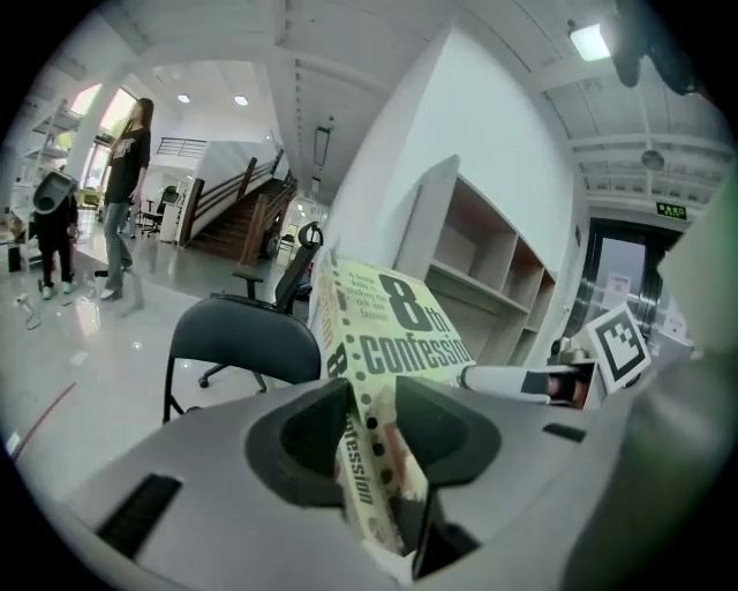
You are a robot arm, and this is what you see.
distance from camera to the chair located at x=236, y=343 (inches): 15
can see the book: 1
